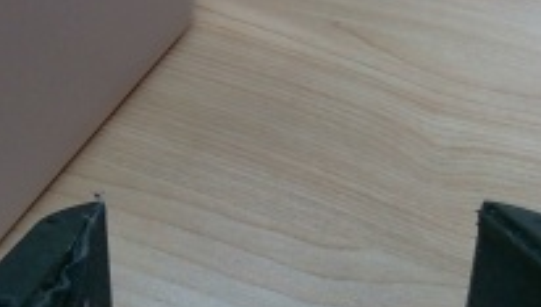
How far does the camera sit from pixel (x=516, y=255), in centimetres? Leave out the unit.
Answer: 8.6
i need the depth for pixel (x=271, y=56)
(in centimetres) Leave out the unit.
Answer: 21.7
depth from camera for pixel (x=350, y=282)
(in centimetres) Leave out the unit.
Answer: 16.2
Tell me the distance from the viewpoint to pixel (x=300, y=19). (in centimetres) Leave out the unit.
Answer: 23.1
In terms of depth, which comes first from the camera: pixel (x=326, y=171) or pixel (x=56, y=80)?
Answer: pixel (x=56, y=80)
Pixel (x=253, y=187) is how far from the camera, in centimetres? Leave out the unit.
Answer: 18.0
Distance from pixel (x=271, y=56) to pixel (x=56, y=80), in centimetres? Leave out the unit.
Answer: 8.5
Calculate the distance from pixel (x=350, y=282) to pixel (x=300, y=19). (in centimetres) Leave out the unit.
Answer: 11.3
